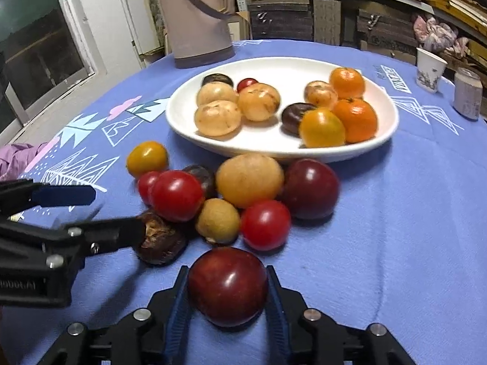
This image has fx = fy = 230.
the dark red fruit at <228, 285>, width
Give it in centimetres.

~3.9 centimetres

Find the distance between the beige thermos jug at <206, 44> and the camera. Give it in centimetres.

~40.7 centimetres

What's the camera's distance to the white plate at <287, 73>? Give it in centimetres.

~28.2 centimetres

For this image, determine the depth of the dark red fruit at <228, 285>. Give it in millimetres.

~99 millimetres

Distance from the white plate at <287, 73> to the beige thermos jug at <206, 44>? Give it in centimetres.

~26.1 centimetres

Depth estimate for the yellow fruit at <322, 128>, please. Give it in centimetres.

~15.0 centimetres

